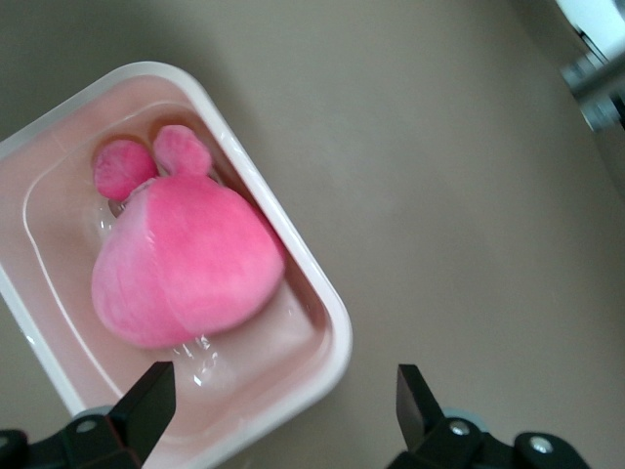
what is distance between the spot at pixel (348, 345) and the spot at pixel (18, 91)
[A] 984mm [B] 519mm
B
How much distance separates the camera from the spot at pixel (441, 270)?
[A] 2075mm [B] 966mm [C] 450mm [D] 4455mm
C
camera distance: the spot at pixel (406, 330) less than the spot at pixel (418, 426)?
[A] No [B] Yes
A
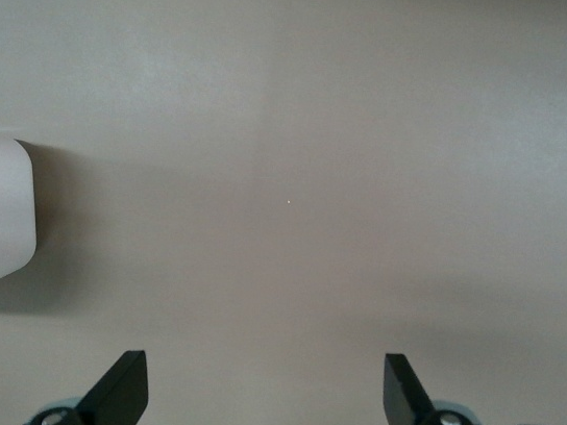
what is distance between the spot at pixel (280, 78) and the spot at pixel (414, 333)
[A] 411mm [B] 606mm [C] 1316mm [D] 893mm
A
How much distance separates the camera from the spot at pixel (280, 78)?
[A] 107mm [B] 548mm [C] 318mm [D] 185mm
B
